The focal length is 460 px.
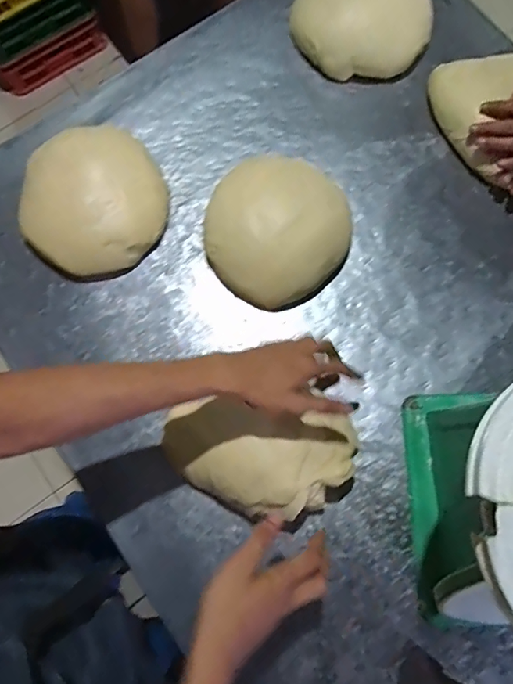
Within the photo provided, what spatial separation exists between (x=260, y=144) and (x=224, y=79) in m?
0.123

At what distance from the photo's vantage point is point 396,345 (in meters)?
0.617

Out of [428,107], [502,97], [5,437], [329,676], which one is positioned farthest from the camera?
[428,107]

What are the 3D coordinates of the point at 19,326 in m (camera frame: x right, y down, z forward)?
(-0.323, -0.021, 0.624)

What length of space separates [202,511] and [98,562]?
0.134 m

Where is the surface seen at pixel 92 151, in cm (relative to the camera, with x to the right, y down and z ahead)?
(-21.8, -25.4, 61.1)

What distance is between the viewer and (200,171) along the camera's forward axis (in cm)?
68.2

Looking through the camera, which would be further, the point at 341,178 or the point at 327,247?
the point at 341,178

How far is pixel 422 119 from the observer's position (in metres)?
0.685

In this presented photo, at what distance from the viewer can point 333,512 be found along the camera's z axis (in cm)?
56.9

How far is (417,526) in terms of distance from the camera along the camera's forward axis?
55.9 centimetres

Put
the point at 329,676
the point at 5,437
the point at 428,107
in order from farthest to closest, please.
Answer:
the point at 428,107 → the point at 329,676 → the point at 5,437

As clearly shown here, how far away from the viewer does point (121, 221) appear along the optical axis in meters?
0.610

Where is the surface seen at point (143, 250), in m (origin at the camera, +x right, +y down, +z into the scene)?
(-0.157, -0.127, 0.638)

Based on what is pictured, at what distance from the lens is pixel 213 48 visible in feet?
2.354

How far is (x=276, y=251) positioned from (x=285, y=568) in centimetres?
36.9

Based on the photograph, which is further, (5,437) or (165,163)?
(165,163)

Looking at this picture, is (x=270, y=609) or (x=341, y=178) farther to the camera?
(x=341, y=178)

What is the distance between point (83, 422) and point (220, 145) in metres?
0.473

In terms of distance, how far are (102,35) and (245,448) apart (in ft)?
5.611

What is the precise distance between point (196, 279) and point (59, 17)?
141.2cm

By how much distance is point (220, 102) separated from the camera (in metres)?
0.699

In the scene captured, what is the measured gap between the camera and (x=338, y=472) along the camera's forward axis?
1.746 feet
